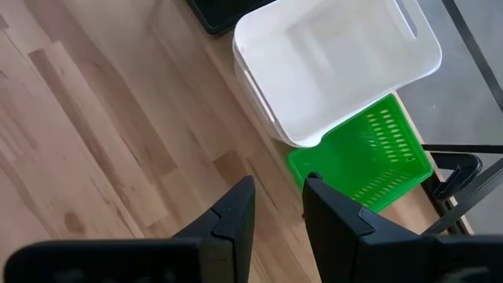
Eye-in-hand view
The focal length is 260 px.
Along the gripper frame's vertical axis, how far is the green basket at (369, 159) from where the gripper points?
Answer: down by 9.5 centimeters
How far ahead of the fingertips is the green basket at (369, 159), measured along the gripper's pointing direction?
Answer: approximately 23.3 centimeters
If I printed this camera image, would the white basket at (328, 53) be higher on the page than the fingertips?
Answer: yes
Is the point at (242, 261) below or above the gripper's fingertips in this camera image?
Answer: below
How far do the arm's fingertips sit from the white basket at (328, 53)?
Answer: approximately 27.9 centimeters
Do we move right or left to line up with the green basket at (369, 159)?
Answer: right
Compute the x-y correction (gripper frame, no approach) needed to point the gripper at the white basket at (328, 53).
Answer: right by 8.5 centimeters, then up by 4.7 centimeters
